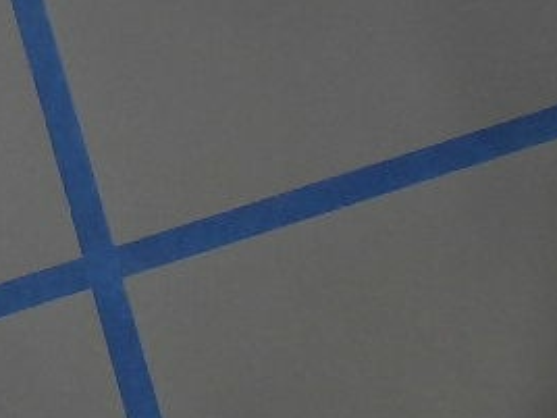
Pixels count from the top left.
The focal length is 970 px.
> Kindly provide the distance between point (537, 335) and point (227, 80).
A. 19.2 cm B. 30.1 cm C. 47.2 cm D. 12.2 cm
D
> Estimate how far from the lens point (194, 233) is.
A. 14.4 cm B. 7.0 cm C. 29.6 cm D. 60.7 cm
C
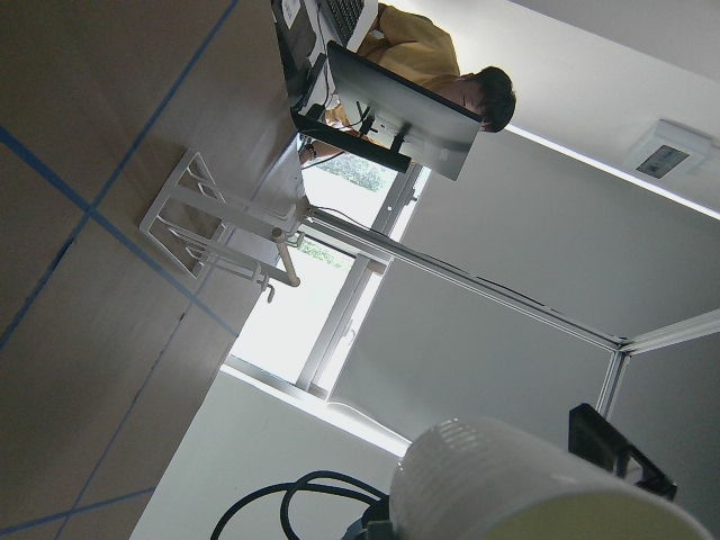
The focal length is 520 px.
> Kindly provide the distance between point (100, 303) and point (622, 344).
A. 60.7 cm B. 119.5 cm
B
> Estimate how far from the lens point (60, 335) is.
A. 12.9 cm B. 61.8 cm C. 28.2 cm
B
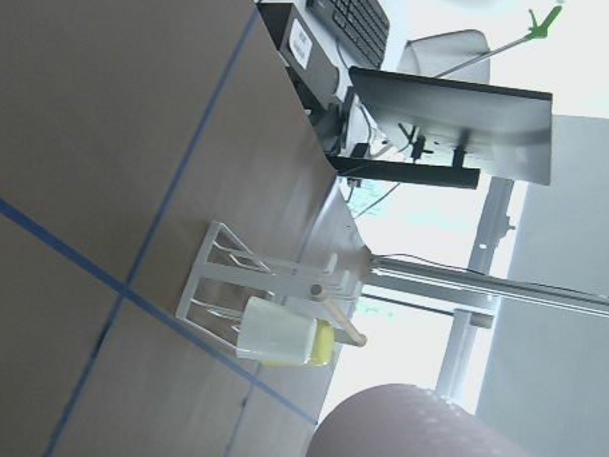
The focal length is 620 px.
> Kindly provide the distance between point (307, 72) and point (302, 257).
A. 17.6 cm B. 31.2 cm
B
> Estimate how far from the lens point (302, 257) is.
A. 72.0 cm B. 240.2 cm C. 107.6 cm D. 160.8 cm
C
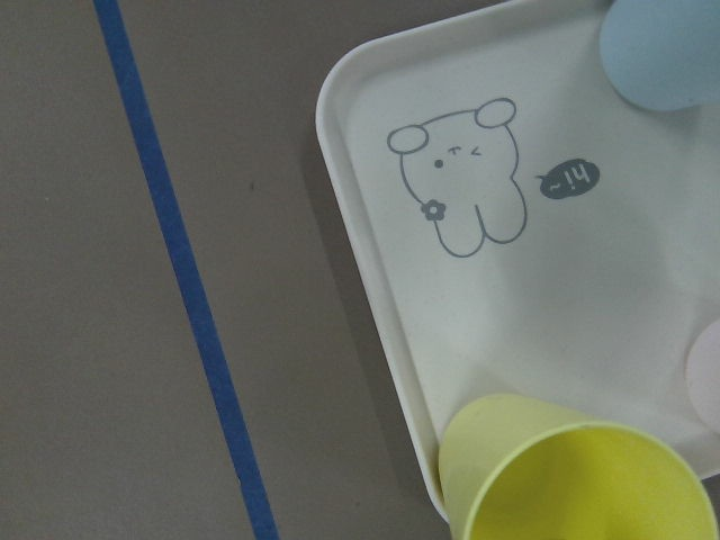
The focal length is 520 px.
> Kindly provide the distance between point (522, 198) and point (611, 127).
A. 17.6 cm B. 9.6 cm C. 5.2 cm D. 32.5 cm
C
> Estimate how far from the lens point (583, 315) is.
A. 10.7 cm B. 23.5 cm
B
